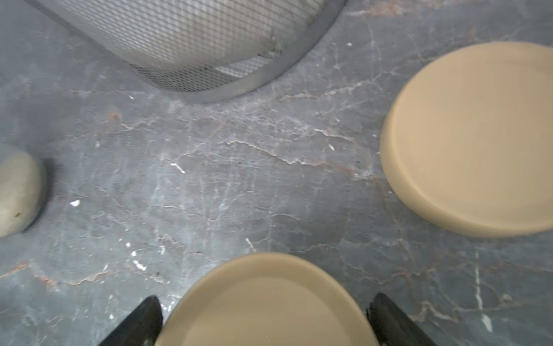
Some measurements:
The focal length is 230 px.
Which lies at the greater depth: the surface at x=142, y=322 or the surface at x=499, y=170?
a) the surface at x=142, y=322
b) the surface at x=499, y=170
b
How far into the scene is the surface at x=538, y=32, counting from the camera?
a) 126 mm
b) 179 mm
a
Who is nearer to the camera, the surface at x=132, y=168 or the surface at x=385, y=96?
a) the surface at x=385, y=96
b) the surface at x=132, y=168
a
how far away is the surface at x=98, y=295 from the camera in this shot
a) 178 mm
b) 87 mm
a
How far back from the lens is the surface at x=286, y=154?
a) 247 mm
b) 95 mm
c) 398 mm
d) 153 mm
d
How far is the surface at x=286, y=154 away from the surface at x=142, y=322?
a) 26 mm
b) 109 mm
c) 53 mm
b
